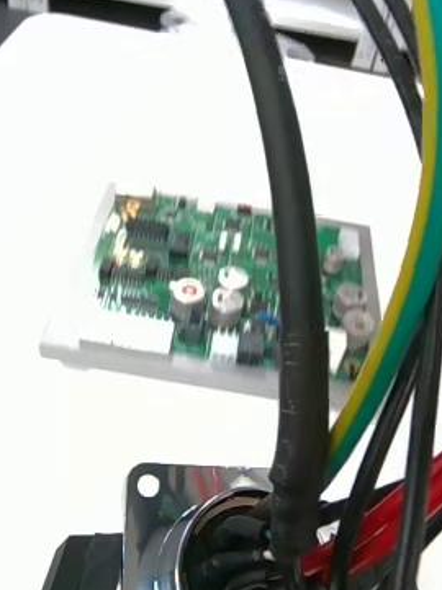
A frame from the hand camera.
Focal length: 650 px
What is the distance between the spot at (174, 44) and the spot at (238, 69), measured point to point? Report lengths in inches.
4.7 inches
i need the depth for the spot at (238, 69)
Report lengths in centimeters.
99.6 centimeters
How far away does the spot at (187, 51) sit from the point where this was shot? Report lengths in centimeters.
101.7 centimeters
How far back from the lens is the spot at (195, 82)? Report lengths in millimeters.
937 millimeters
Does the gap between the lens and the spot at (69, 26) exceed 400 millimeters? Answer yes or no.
yes
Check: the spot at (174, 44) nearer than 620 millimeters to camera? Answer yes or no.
no
